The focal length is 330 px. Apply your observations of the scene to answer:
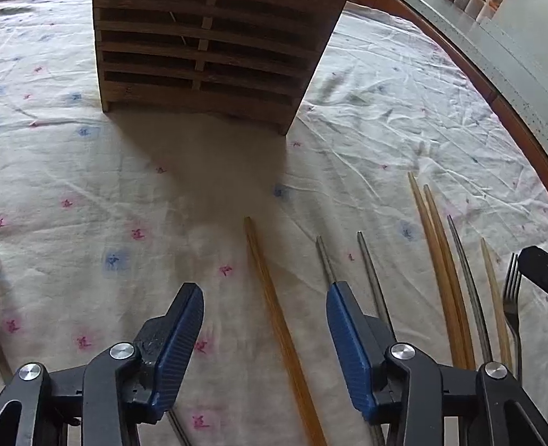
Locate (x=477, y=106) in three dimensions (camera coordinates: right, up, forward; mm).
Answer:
(305, 169, 397)

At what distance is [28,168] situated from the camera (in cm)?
15.9

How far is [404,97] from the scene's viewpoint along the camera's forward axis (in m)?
0.33

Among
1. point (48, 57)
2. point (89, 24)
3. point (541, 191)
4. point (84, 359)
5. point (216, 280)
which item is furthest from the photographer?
point (541, 191)

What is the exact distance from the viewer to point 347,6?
45.4 centimetres

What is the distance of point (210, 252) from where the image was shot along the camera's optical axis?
17.0 cm

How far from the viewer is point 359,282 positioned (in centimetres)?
18.8

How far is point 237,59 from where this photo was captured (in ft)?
0.59

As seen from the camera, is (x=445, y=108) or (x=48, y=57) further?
(x=445, y=108)

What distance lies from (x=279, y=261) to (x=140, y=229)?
0.08 metres

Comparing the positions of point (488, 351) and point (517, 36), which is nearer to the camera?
point (488, 351)

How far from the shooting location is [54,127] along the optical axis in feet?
0.59

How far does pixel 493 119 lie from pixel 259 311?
45.0 cm

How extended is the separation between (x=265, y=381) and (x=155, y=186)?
0.12m

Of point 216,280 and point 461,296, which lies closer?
point 216,280

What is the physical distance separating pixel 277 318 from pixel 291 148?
123mm

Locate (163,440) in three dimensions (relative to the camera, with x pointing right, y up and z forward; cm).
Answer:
(-4.7, -9.6, 11.5)

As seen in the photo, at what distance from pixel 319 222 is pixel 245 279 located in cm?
6.2

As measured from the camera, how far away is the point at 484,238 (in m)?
0.24

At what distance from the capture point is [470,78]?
48.3 cm

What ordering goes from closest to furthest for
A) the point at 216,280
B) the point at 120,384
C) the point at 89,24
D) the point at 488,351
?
1. the point at 120,384
2. the point at 216,280
3. the point at 488,351
4. the point at 89,24

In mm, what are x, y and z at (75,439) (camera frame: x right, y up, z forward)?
(-86, -97, 101)

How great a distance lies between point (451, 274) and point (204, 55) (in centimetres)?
22.2
